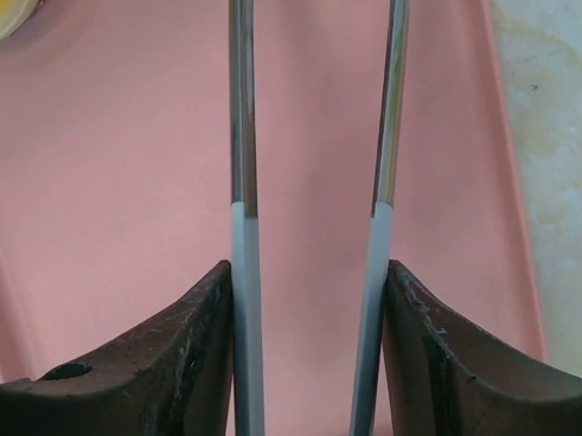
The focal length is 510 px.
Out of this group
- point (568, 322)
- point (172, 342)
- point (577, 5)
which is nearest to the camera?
point (172, 342)

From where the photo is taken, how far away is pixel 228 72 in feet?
0.66

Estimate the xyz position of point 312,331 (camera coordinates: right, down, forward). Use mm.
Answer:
(9, 47, 216)

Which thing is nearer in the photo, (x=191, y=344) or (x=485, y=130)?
(x=191, y=344)

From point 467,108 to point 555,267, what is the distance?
7.7cm

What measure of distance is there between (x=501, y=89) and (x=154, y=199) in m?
0.14

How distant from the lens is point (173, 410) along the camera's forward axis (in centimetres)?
8.0

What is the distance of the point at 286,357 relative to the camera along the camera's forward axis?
0.717 feet

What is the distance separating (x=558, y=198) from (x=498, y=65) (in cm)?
6.1

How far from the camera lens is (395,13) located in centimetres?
19.0

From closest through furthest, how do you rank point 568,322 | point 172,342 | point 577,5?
1. point 172,342
2. point 577,5
3. point 568,322

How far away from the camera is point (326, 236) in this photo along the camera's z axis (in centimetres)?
20.8

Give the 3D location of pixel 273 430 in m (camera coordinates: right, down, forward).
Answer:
(-0.007, 0.092, 0.225)

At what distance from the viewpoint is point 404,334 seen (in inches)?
4.29

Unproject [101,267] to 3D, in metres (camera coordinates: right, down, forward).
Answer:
(-0.078, 0.020, 0.217)

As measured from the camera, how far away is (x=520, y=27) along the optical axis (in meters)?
0.19

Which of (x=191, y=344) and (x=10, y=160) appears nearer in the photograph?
(x=191, y=344)

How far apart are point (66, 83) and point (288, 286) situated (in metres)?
0.12

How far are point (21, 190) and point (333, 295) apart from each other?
134 mm

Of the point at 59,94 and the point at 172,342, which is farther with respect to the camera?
the point at 59,94

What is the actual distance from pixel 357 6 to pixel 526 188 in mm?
100

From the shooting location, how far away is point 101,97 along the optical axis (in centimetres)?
20.5

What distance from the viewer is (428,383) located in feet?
0.28
